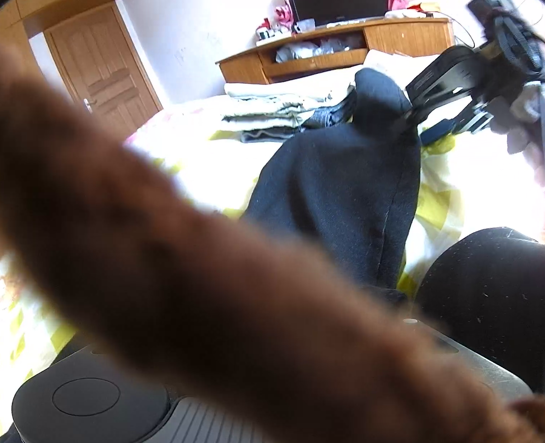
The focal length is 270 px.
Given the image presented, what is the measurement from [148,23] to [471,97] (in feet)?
9.63

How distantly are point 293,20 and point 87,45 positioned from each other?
6.965 feet

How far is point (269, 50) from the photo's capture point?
1226 millimetres

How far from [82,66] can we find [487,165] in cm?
303.0

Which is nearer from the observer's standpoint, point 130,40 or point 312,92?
point 312,92

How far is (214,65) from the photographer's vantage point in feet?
6.47

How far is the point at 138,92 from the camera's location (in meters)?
2.38

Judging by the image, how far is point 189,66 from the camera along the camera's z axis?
211.5 cm

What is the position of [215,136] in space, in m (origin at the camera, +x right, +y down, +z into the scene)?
(-0.114, -0.172, 0.516)

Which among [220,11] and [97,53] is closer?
[220,11]

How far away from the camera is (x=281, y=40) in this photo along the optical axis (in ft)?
3.69

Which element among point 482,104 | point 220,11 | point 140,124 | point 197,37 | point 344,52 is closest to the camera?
point 482,104

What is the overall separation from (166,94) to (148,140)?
222.7cm

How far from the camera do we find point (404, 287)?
0.561 feet

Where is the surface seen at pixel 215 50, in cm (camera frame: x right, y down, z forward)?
(-46.6, -141.5, 184.9)

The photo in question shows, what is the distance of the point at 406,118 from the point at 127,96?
9.543 feet

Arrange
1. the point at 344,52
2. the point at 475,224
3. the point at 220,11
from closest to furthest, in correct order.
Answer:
the point at 475,224 < the point at 344,52 < the point at 220,11

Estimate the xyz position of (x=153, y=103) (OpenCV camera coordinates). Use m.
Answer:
(-1.307, -1.320, 2.555)

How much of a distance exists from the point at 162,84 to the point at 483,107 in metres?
2.99

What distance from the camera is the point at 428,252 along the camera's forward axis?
0.17 meters

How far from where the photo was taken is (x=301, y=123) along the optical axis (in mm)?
373

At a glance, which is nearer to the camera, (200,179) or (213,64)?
(200,179)

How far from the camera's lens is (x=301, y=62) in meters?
1.13
